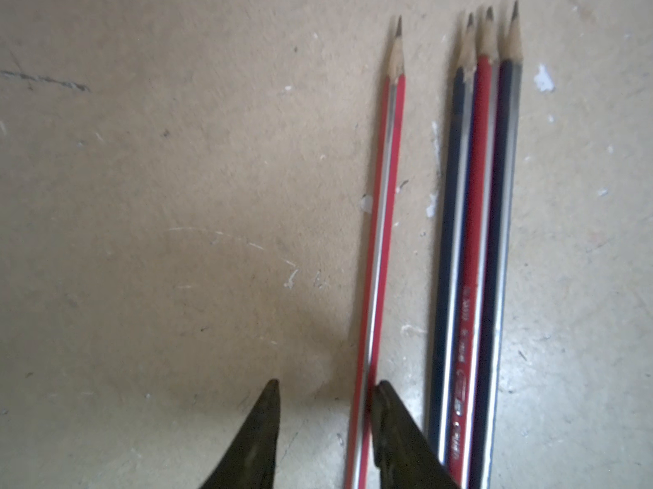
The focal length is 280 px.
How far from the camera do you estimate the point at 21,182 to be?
0.099 meters

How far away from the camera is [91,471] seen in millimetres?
107

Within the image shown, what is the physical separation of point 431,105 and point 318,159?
0.043 m

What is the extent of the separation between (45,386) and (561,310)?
0.192 meters

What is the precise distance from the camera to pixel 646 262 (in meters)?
0.099

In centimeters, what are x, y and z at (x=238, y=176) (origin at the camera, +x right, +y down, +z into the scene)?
(-3.1, -2.3, 9.8)

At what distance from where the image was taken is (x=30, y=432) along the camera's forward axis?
0.106 m

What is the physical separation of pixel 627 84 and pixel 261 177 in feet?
0.427

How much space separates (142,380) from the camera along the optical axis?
0.104 meters

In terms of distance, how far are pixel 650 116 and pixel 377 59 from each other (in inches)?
3.80

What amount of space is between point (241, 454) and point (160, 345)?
57 millimetres

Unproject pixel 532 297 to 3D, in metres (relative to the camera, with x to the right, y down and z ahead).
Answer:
(0.074, 0.018, 0.100)

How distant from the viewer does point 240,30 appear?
9.4 cm

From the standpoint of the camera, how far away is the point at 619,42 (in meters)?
0.094

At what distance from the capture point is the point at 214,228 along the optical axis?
0.326 ft

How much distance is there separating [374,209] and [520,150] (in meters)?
0.055

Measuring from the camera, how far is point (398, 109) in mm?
94

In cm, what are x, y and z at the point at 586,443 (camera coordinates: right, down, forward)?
(9.7, 7.0, 10.5)
